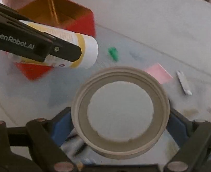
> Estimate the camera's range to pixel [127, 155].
4.4 inches
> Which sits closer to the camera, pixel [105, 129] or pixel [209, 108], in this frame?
pixel [105, 129]
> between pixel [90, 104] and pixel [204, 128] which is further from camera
pixel [90, 104]
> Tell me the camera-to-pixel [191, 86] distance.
12.8 inches
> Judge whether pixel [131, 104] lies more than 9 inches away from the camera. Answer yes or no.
no
